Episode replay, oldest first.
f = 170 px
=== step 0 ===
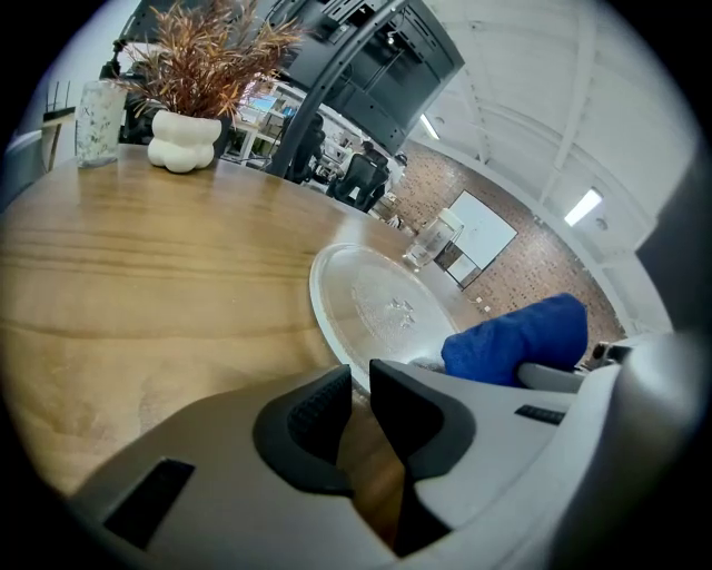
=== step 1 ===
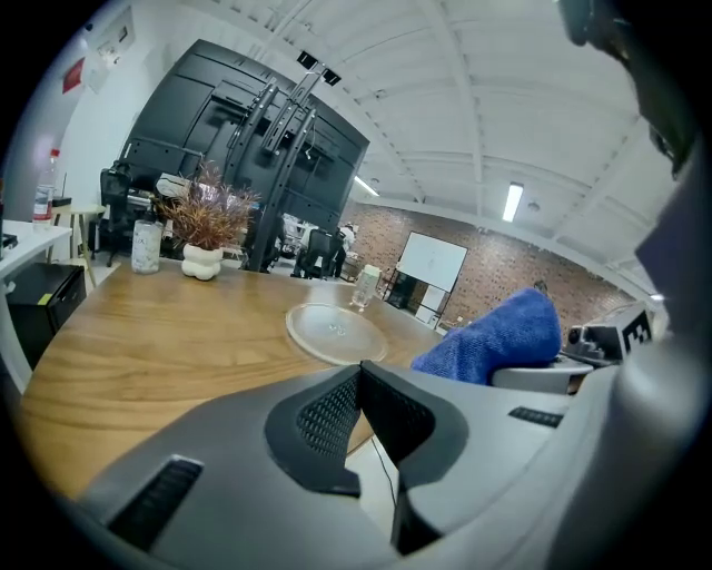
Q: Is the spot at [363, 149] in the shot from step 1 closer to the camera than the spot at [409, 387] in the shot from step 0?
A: no
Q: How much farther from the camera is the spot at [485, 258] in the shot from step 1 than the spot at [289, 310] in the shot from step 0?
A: 121.6 in
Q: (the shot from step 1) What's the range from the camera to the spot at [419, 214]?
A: roughly 160.7 in
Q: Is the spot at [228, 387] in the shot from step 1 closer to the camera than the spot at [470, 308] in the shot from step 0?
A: yes
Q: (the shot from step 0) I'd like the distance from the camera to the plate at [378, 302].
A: roughly 7.7 in
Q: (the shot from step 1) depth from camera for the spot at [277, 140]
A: roughly 21.8 in
